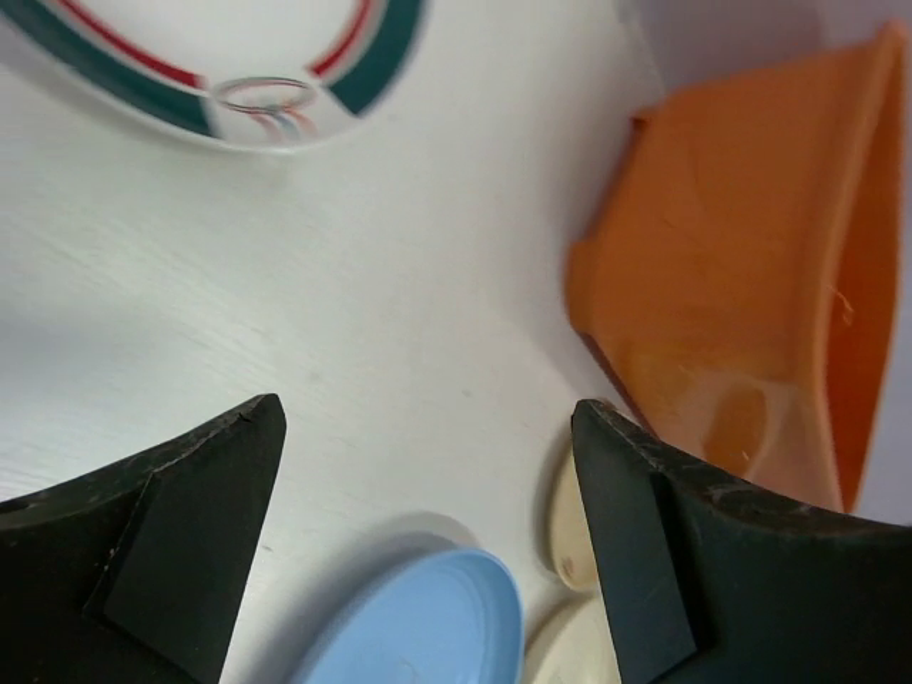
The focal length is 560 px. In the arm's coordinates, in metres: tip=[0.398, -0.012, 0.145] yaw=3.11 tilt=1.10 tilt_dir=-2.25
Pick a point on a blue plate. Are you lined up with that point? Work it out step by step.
Blue plate: at (442, 620)
Spot straight below the gripper: (209, 371)
Gap right in the image ≈ 0.145 m
Gap up in the image ≈ -0.174 m
Image right, in the arm's axes = (cos(yaw), sin(yaw)) = (cos(3.11), sin(3.11)) = (-1.000, 0.032)
Image up, in the arm's axes = (-sin(yaw), cos(yaw)) = (-0.032, -1.000)
Move = gap right × image right + gap up × image up = 0.145 × (-1.000, 0.032) + (-0.174) × (-0.032, -1.000) = (-0.139, 0.179) m
New position = tip + move = (0.398, -0.012) + (-0.139, 0.179) = (0.259, 0.167) m
Distance to move = √((-0.139)² + 0.179²) = 0.227 m
Lined up (within 0.02 m)? 0.227 ≥ 0.02, so no
